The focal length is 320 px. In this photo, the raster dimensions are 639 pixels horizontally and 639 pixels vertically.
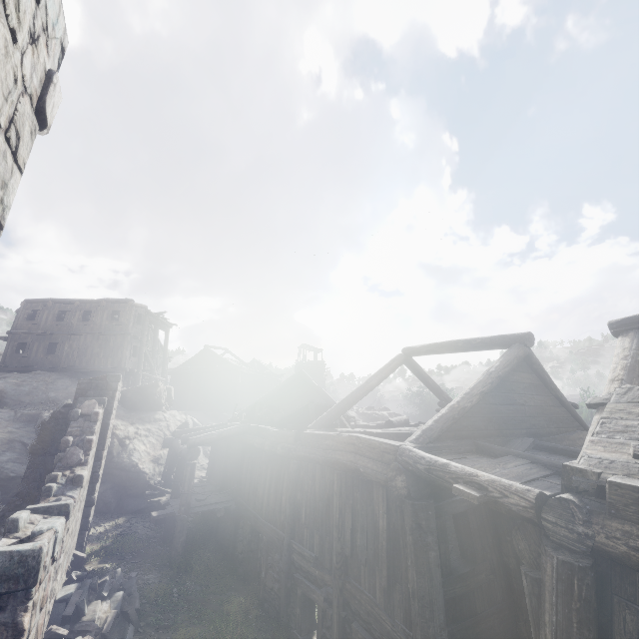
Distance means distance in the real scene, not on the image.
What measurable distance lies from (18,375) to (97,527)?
1532 cm

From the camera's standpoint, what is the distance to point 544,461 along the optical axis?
6.05 metres

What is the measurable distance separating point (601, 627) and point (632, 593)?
548 millimetres

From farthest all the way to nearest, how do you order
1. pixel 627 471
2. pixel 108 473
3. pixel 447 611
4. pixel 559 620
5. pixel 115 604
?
pixel 108 473
pixel 115 604
pixel 447 611
pixel 627 471
pixel 559 620

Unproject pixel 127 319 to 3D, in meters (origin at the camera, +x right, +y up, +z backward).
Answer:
(-15.79, -0.04, -26.25)

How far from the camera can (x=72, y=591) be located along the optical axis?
8047 millimetres

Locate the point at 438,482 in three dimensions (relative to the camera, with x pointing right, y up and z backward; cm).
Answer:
(200, -273, -535)

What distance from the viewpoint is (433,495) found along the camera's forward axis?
20.3 ft

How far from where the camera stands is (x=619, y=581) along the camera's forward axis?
343cm

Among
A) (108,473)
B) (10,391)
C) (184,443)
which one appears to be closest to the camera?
(184,443)

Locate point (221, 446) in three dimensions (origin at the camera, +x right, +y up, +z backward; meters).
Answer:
(-5.14, -6.66, -16.70)

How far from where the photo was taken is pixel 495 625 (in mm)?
5906

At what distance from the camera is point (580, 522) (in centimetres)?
372

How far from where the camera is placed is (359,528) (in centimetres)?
683

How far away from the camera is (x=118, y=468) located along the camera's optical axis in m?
16.8

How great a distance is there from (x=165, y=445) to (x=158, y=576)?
788 cm

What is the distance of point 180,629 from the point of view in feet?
27.2

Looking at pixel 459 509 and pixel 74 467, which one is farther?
pixel 74 467

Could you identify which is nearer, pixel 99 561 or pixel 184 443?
pixel 99 561

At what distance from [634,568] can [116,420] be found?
21.1 meters

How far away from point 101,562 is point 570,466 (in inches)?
584

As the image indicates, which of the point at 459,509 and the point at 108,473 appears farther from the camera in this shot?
the point at 108,473

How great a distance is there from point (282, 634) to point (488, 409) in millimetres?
7868
